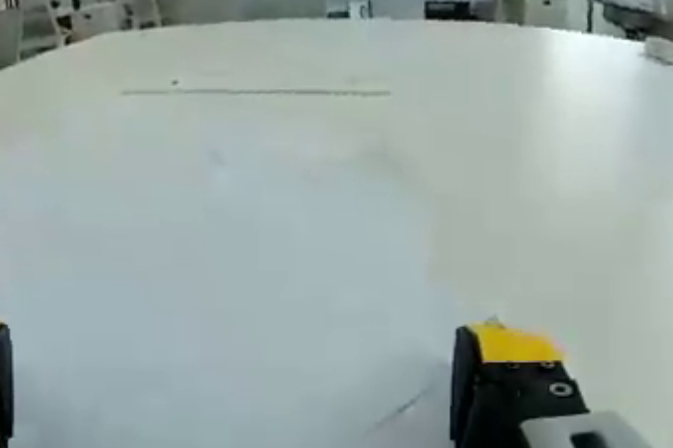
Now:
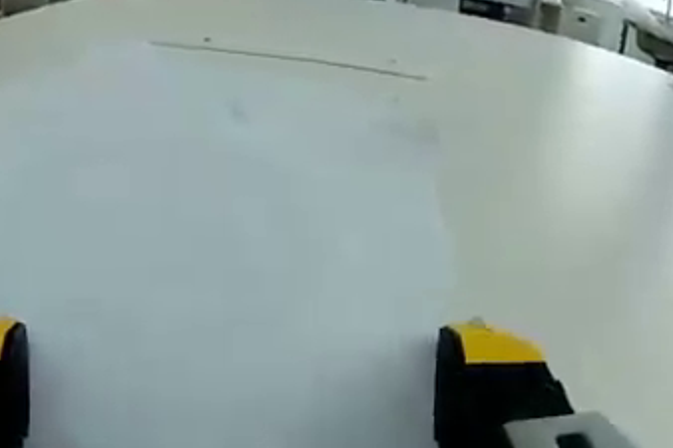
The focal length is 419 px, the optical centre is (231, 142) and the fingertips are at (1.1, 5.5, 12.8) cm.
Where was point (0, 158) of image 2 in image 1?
out of view
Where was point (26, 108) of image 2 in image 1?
[2, 172]
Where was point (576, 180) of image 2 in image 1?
[559, 167]
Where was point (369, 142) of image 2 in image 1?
[347, 166]
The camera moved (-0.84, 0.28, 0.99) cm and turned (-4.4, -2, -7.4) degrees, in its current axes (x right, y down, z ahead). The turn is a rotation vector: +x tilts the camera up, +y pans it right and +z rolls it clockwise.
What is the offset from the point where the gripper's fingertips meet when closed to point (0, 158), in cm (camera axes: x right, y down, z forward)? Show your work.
In image 1: out of view, so can't triangulate
Estimated depth ≈ 22.5 cm
Right of the camera ≈ -13.9 cm
Down from the camera ≈ 1.0 cm
From the fingertips = (right, down, depth) - fingertips = (-13.9, 1.0, 22.5) - (1.1, 5.5, 12.8) = (-15.0, -4.5, 9.7) cm
If I closed now, would that point be between the fingertips? no
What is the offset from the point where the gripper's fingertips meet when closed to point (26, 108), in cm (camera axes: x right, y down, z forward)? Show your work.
In image 1: (2, 172)
Lens distortion: too large to triangulate
Estimated depth ≈ 29.5 cm
Right of the camera ≈ -15.8 cm
Down from the camera ≈ -2.6 cm
From the fingertips = (right, down, depth) - fingertips = (-15.8, -2.6, 29.5) - (1.1, 5.5, 12.8) = (-16.9, -8.1, 16.7) cm
If I closed now, would that point be between the fingertips? no
